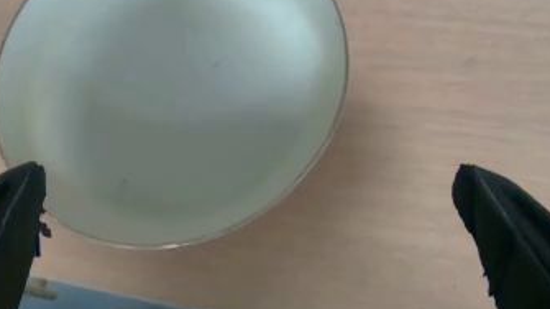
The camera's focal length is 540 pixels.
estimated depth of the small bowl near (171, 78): 9 in
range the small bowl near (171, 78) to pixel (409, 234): 5 in
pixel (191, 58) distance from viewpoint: 9 in
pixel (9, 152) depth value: 8 in
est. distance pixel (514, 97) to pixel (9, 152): 8 in
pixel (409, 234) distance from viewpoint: 8 in
